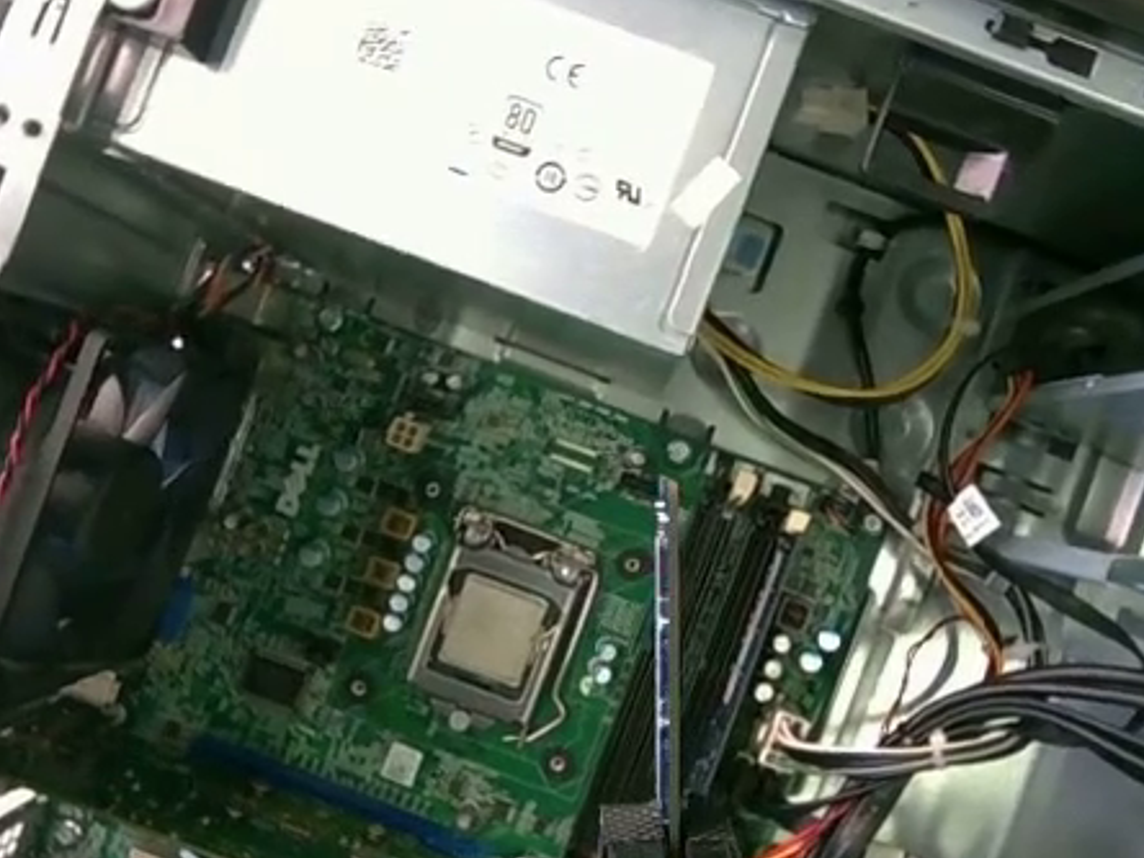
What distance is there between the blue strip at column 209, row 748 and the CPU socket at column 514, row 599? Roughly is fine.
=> 12 centimeters
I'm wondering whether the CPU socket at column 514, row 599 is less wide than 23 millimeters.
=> No
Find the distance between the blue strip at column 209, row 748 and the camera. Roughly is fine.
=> 35 centimeters
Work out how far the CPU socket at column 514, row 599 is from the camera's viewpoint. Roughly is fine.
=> 35 centimeters
